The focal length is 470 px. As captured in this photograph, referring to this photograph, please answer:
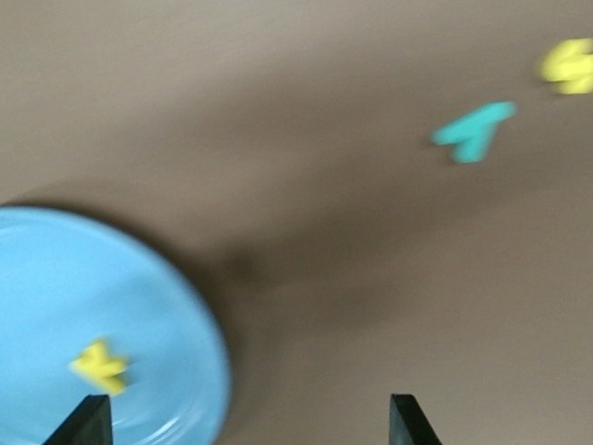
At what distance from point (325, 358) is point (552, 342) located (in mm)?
137

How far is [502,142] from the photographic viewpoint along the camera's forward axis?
0.796ft

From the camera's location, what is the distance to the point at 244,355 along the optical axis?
10.97 inches

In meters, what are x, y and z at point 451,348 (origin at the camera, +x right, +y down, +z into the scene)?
(0.093, 0.075, 0.283)

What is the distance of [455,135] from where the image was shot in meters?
0.23

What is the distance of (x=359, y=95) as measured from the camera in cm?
23.2

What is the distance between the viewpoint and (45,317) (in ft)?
0.84

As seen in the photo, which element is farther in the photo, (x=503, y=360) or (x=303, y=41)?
(x=503, y=360)

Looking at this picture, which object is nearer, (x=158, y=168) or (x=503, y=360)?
(x=158, y=168)

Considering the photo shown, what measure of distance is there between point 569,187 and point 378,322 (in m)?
0.13

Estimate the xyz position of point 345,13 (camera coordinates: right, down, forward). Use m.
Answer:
(0.023, -0.097, 0.219)

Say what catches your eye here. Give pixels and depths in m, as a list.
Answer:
- blue plate [11,307]: 0.255 m

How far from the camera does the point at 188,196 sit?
24.4cm

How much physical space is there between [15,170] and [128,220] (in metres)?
0.06

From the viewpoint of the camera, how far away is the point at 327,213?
9.89 inches

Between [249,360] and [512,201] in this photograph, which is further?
[249,360]

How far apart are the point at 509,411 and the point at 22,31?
1.141 ft

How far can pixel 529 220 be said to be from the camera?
0.845 feet
